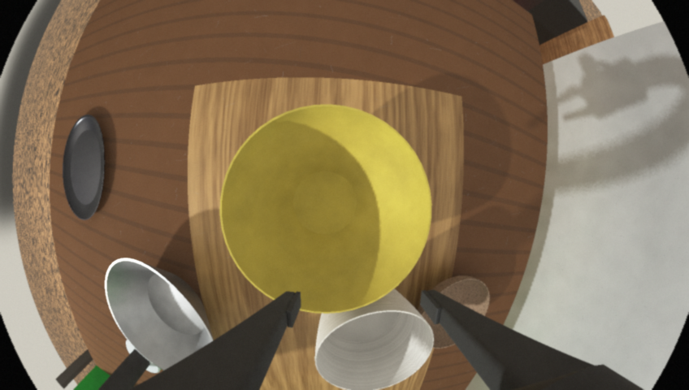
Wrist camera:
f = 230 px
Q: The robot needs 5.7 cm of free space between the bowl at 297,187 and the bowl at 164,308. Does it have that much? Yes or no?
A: Yes.
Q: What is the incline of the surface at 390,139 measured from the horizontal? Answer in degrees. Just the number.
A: 74
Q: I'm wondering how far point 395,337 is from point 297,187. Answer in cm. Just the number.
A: 23.4
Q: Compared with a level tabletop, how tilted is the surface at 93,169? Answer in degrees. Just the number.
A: 0
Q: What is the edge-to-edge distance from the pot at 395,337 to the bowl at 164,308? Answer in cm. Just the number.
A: 12.4
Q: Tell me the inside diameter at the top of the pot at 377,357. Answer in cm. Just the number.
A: 12.2
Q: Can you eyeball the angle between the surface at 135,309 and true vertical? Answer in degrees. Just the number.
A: 33
